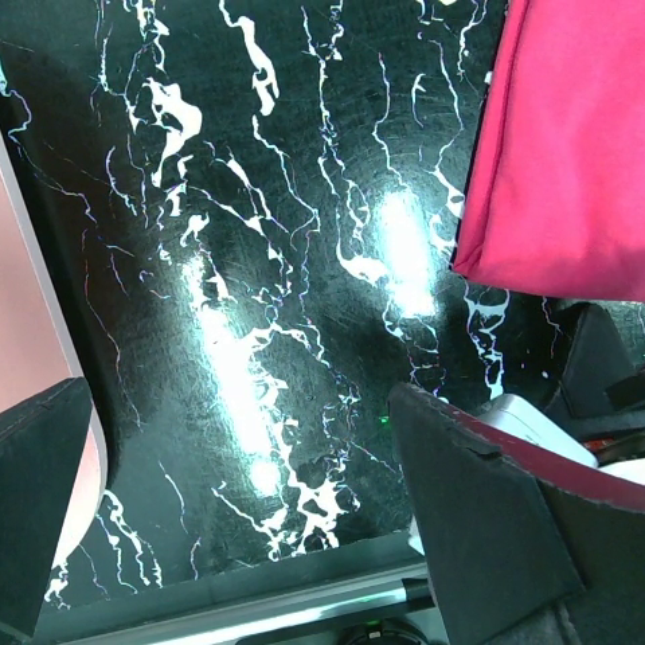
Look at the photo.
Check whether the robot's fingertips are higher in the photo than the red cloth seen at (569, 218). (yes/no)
no
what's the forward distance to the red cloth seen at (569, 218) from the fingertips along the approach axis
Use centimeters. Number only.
13.8
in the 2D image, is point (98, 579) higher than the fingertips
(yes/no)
no
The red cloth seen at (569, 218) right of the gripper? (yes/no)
yes
